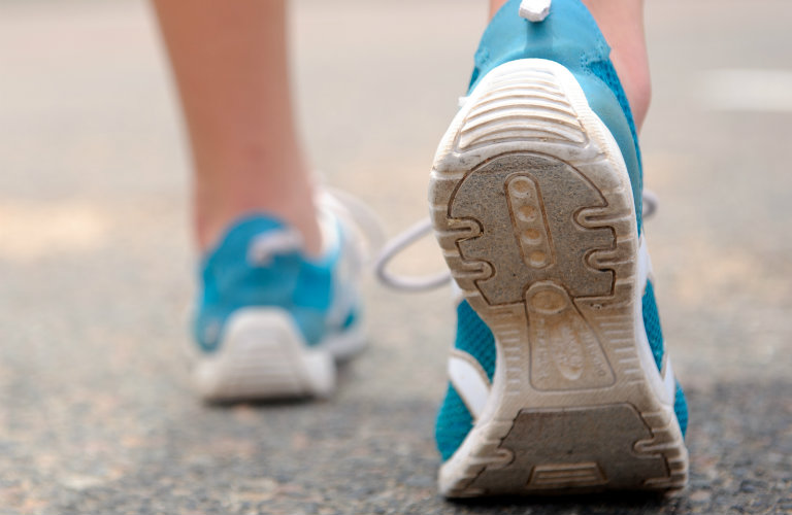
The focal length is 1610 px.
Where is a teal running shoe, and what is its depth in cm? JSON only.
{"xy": [276, 311], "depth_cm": 89.3}
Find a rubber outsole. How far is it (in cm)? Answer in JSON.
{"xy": [551, 295], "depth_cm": 64.3}
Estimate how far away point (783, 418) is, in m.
0.805
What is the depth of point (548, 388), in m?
0.661
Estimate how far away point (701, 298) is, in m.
1.047
